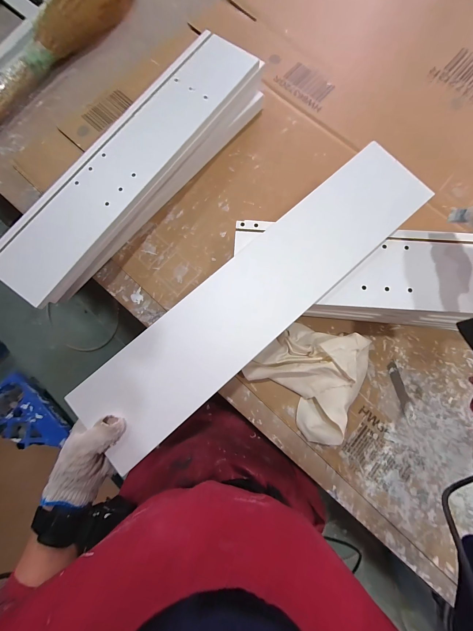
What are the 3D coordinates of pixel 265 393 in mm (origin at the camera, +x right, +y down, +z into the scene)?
(48, 128, 412)

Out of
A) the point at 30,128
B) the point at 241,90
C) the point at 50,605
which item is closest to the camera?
the point at 50,605

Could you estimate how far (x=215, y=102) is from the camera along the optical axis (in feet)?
1.406

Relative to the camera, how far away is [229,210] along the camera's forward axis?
48.0 cm

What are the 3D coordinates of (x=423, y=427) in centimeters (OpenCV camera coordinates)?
(30.3, 18.1, 40.5)

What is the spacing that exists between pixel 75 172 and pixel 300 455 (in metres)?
0.576

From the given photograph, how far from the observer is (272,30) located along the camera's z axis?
0.563 meters

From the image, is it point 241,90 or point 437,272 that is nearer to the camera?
point 437,272

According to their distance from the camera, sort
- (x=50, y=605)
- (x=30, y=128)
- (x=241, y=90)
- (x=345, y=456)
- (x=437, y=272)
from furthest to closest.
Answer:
1. (x=30, y=128)
2. (x=241, y=90)
3. (x=345, y=456)
4. (x=437, y=272)
5. (x=50, y=605)

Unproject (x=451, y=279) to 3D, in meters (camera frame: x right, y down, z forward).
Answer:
(0.303, -0.051, 0.353)

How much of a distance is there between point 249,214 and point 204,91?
21.2cm

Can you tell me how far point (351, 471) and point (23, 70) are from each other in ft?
3.132

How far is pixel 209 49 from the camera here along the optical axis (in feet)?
1.467

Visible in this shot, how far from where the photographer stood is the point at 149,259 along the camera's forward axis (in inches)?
18.21

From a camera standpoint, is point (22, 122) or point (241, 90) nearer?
point (241, 90)

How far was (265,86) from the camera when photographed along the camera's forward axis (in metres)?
0.528

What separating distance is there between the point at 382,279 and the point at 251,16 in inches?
26.82

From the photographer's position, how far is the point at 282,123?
20.52 inches

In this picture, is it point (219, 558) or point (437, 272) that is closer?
point (219, 558)

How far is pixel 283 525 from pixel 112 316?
1.338m

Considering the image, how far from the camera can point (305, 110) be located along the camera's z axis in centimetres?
52.6

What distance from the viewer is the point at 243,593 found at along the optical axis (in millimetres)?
142

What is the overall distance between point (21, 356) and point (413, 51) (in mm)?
1739
